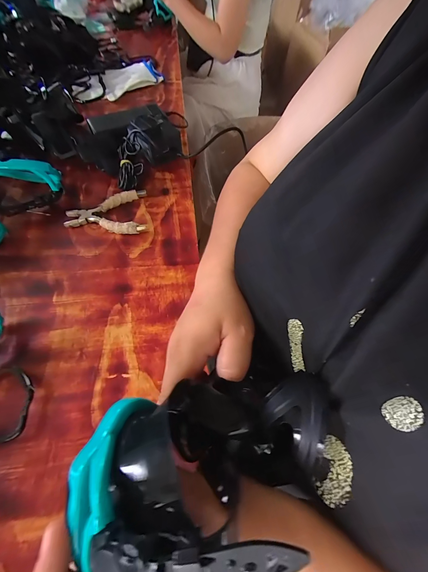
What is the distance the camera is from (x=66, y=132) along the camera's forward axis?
436 mm

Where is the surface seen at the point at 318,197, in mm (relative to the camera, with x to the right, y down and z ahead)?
(73, -62, 169)

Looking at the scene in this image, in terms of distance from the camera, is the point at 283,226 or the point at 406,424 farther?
the point at 283,226

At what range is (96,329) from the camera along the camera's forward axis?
304 millimetres

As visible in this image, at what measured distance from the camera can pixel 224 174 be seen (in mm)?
909

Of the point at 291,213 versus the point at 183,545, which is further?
the point at 291,213

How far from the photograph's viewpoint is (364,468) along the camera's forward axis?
126mm

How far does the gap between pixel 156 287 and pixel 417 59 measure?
1.006ft

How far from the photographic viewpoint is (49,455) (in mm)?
237

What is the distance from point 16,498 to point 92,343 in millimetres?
148

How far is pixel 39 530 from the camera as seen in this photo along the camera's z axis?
21.0 cm

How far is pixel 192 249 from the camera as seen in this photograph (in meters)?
0.37

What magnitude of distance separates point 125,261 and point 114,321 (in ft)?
0.31

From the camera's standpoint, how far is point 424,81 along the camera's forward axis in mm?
134

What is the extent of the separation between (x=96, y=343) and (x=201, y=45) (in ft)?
3.93

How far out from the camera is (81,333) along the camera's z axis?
301mm

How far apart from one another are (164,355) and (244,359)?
0.14 meters

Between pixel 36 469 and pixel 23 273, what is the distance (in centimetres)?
24.2

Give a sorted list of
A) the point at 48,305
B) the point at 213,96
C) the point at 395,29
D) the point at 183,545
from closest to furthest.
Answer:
1. the point at 183,545
2. the point at 395,29
3. the point at 48,305
4. the point at 213,96

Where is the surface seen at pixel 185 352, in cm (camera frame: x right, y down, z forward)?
(-2.2, 5.0, 18.3)

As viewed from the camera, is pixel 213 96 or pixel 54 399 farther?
pixel 213 96

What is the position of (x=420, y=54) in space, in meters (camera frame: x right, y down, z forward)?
(0.115, -0.129, 0.135)

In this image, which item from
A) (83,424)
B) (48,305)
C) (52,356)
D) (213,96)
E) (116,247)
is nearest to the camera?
(83,424)
